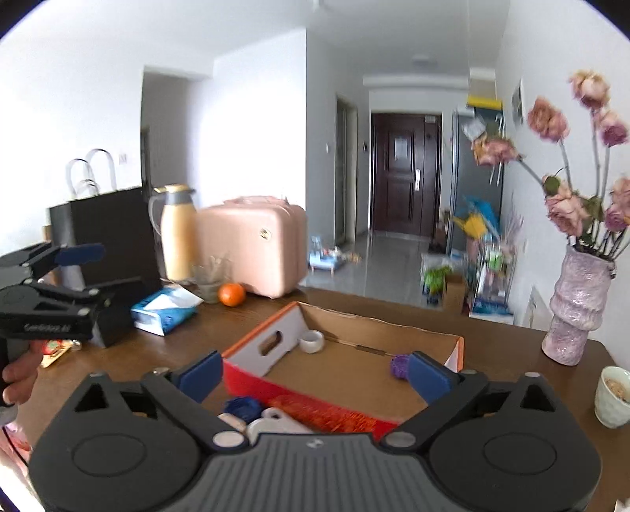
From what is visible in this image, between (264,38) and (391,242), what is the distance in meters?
3.457

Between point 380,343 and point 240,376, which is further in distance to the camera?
point 380,343

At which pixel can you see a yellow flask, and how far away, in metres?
(177, 232), 0.818 metres

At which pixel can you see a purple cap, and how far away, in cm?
(400, 365), 46.9 cm

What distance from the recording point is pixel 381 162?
4.502 meters

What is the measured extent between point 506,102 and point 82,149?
3946mm

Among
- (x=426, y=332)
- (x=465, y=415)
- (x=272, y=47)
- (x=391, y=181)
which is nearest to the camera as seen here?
(x=465, y=415)

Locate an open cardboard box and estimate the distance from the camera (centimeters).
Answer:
(354, 366), 49.9 centimeters

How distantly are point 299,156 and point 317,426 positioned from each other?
2.842m

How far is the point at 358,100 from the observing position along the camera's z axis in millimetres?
3773

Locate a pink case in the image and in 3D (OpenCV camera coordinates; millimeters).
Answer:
[256,243], at (-148, -100, 705)

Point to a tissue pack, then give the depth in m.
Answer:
(163, 309), 0.580 m

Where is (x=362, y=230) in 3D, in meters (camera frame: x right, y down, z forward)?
(0.769, -0.920, 4.870)

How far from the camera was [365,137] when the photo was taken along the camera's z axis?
4266mm

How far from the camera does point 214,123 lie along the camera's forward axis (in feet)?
10.020

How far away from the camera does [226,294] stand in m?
0.701

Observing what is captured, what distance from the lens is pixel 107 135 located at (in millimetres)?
1969

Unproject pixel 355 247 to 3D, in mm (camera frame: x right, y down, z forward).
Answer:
(557, -538, 4175)

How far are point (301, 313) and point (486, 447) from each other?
0.543 metres

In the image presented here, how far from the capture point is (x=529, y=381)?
0.070 metres

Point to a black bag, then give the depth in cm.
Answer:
(106, 232), 52.1 cm

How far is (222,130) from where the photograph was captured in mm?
3039

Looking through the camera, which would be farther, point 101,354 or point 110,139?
point 110,139
